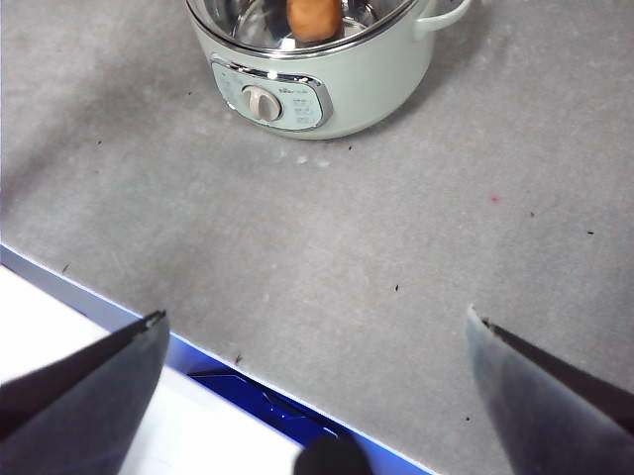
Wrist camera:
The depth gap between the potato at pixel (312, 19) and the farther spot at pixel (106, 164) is 0.075 m.
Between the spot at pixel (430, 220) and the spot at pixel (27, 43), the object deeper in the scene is the spot at pixel (27, 43).
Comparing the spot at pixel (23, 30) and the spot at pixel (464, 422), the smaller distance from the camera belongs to the spot at pixel (464, 422).
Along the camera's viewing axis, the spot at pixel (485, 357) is 0.120 m out.
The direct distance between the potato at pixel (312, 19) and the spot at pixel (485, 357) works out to 0.408 m.
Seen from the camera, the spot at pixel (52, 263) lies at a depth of 0.473 m.
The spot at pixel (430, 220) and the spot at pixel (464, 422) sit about 0.184 m from each other.
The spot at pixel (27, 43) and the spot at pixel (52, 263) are 0.346 m apart.
